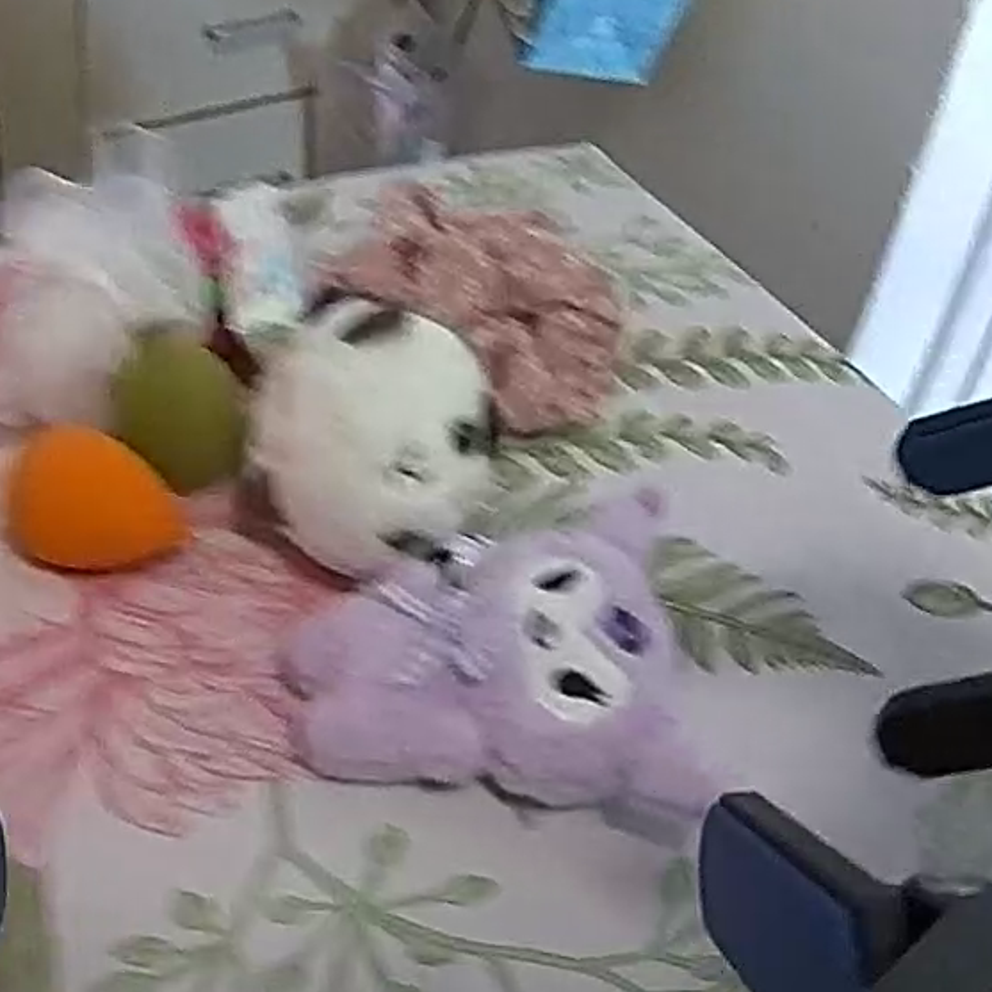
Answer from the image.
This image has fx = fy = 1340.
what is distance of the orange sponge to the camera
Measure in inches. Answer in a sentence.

It's about 14.6 inches away.

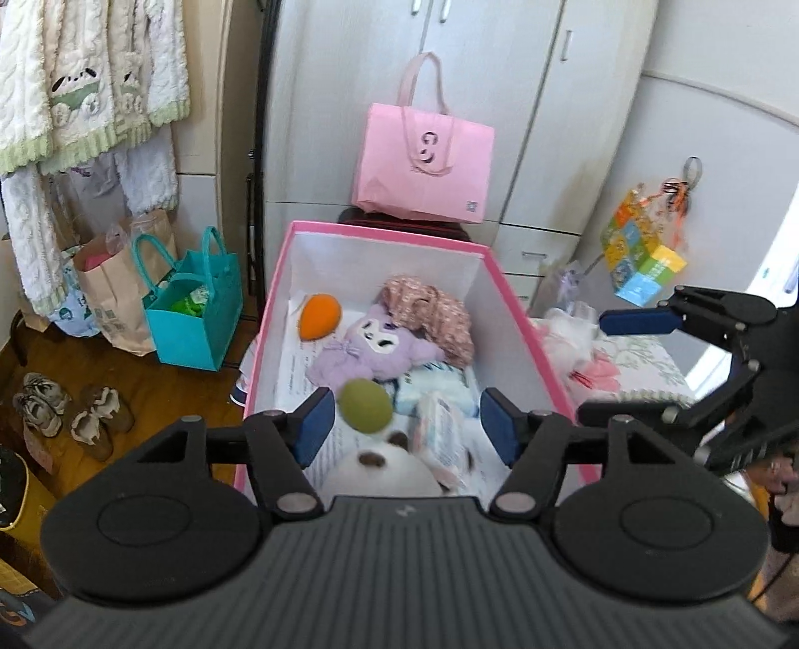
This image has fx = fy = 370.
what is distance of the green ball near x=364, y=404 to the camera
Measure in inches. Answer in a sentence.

It's about 11.2 inches away.

